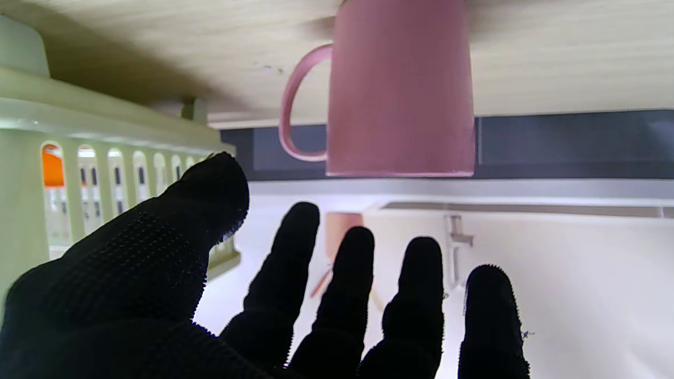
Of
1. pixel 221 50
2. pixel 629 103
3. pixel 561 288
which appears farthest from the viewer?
pixel 561 288

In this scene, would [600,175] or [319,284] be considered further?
[319,284]

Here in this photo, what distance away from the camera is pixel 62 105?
0.17m

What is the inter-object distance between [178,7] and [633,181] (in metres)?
0.54

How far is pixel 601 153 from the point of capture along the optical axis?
0.43 meters

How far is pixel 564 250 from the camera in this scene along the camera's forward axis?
1.453 feet

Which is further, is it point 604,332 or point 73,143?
point 604,332

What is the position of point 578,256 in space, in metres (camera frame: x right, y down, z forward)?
(0.328, 0.092, 0.437)

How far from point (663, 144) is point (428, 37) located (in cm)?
46.6

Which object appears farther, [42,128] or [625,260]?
[625,260]

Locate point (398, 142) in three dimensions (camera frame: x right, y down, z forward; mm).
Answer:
(25, -19, 129)

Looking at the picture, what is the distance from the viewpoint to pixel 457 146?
13.3cm

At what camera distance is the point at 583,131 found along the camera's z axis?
1.415ft

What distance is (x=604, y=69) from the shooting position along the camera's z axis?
0.894 ft

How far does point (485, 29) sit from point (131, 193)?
0.27 m

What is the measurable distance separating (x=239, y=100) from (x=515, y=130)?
375mm

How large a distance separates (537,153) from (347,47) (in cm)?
40.8

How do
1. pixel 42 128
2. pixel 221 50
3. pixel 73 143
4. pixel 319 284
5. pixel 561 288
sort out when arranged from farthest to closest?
1. pixel 319 284
2. pixel 561 288
3. pixel 221 50
4. pixel 73 143
5. pixel 42 128

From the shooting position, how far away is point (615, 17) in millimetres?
187

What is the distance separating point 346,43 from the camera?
14.8cm

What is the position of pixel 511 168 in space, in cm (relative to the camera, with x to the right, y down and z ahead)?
(25.0, -3.0, 46.2)

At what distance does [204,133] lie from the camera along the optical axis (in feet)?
1.02

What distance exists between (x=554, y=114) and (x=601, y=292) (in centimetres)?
24.5
